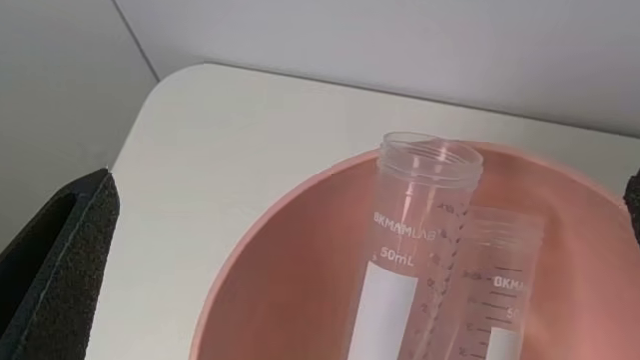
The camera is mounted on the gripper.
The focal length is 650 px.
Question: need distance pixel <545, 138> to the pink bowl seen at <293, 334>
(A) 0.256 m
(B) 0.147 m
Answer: (B)

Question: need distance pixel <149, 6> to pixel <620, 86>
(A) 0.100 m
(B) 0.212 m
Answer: (B)

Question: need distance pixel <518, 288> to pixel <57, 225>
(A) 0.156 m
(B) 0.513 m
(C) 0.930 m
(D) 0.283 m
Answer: (A)

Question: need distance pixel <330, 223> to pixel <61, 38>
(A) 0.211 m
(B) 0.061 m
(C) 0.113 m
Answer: (A)

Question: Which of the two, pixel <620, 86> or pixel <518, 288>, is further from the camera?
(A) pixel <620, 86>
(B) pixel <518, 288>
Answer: (A)

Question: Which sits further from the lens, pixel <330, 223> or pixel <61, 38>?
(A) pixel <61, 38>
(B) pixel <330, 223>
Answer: (A)

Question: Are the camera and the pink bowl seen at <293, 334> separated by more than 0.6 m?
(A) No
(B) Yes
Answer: (A)

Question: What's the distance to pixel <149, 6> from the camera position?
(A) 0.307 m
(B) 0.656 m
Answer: (A)

